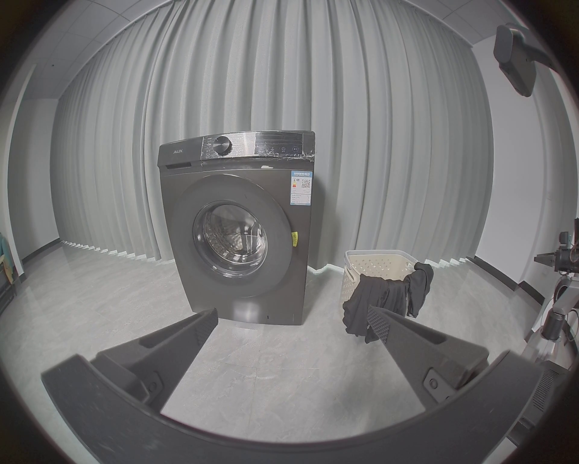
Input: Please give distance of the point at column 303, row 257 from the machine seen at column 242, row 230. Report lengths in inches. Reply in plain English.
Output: Measured in 3D, the distance from the point at column 303, row 257 to the machine seen at column 242, row 230 is 10.3 inches.
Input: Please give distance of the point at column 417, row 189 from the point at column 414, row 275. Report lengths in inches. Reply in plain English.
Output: Measured in 3D, the distance from the point at column 417, row 189 to the point at column 414, row 275 is 33.3 inches.
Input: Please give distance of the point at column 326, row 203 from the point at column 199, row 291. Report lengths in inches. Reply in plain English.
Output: Measured in 3D, the distance from the point at column 326, row 203 to the point at column 199, row 291 is 34.9 inches.
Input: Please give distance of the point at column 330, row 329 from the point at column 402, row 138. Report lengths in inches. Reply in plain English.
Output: Measured in 3D, the distance from the point at column 330, row 329 to the point at column 402, row 138 is 52.5 inches.
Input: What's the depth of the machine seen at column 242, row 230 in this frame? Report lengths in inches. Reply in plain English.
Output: The estimated depth of the machine seen at column 242, row 230 from the camera is 23.9 inches.
